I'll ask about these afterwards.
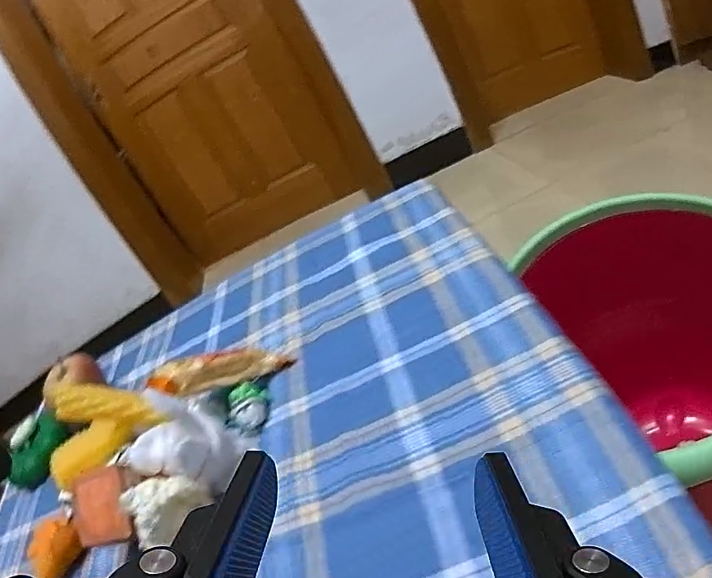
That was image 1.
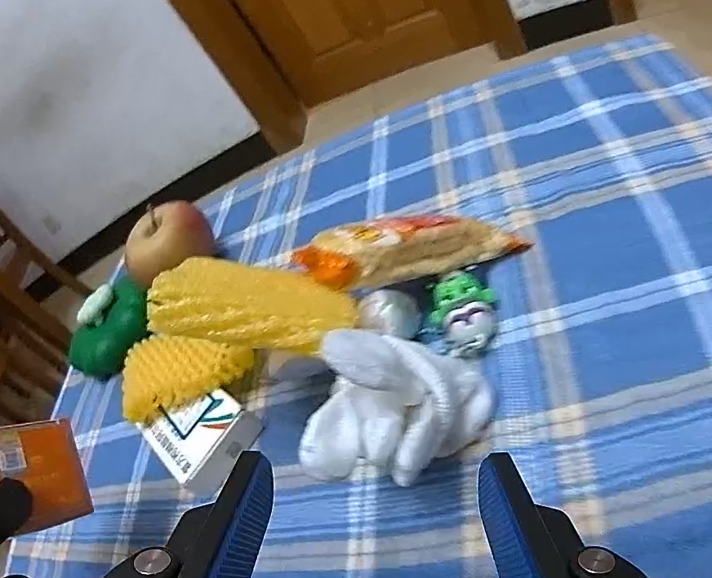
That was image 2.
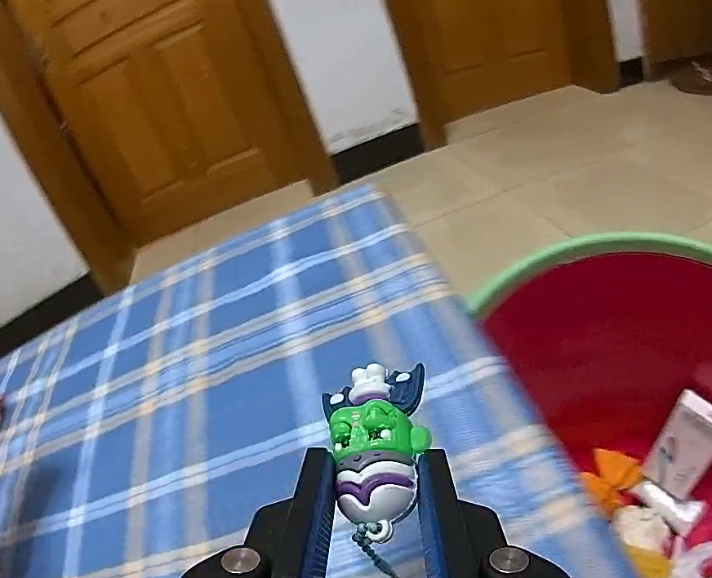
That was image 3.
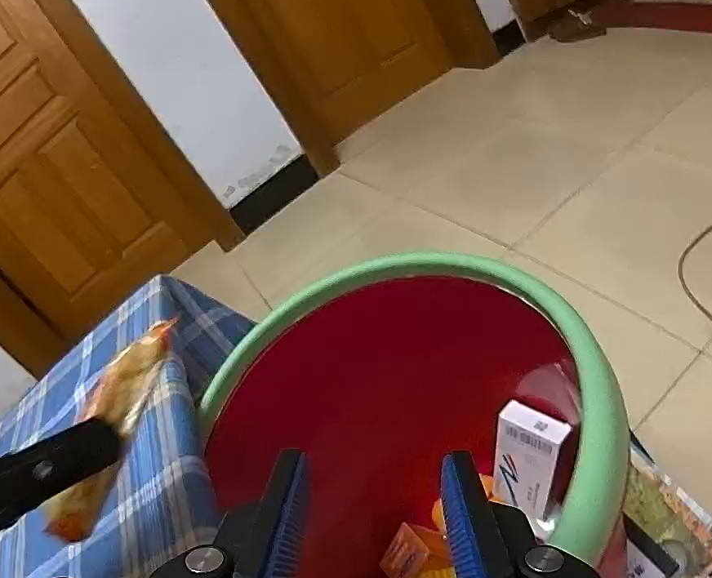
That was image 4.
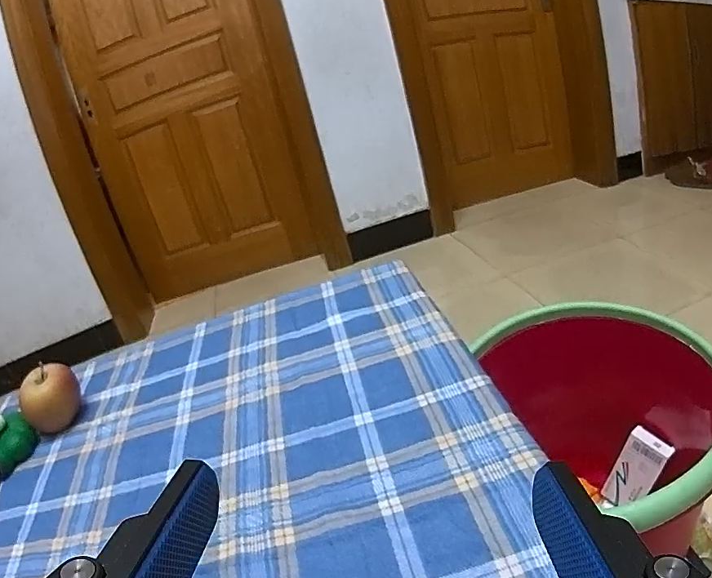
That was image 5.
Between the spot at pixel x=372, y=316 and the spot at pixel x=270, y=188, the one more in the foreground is the spot at pixel x=372, y=316.
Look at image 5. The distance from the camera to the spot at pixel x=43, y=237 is 1.66 m.
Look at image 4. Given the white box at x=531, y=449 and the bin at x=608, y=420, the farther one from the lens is the white box.
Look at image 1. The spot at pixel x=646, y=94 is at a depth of 1.73 m.
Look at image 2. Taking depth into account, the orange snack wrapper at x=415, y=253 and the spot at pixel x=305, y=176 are 0.20 m apart.
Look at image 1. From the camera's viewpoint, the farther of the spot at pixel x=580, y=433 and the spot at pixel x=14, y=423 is the spot at pixel x=14, y=423.
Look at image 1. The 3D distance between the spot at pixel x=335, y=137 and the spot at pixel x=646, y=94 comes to 1.30 m.
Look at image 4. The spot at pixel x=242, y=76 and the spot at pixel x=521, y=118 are 0.94 m apart.
